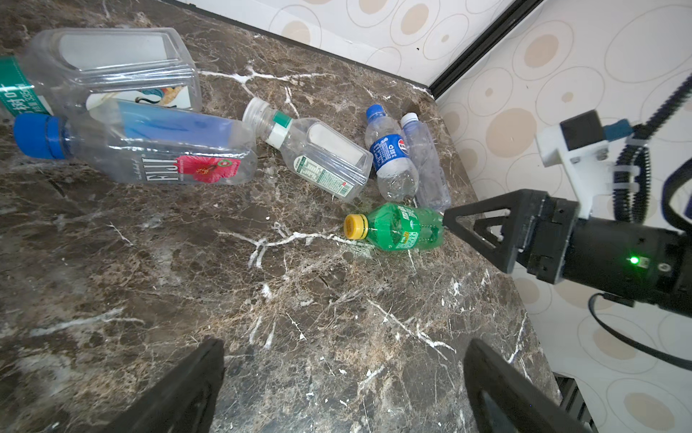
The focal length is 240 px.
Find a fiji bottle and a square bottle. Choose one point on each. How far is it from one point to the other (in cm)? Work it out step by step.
Fiji bottle: at (150, 150), depth ≈ 19.5 cm
Square bottle: at (108, 63), depth ≈ 19.9 cm
Gap across the image ≈ 7.8 cm
Depth gap = 19.9 − 19.5 = 0.4 cm
Distance = √(gap across the image² + depth gap²) = √(7.8² + 0.4²) = 7.8 cm
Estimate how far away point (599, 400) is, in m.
0.492
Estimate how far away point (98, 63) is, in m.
0.195
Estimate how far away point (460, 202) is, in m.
0.523
